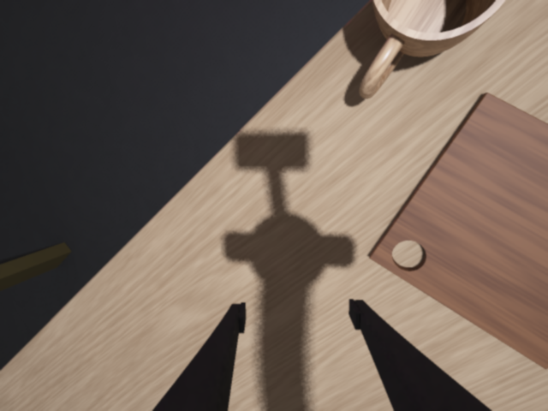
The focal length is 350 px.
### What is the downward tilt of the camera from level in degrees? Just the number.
69

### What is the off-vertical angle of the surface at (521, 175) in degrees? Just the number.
90

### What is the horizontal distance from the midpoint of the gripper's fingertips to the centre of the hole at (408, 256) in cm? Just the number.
6.4

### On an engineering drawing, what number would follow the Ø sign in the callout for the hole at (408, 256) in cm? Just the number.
2.7

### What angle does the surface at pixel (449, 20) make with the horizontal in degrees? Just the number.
0

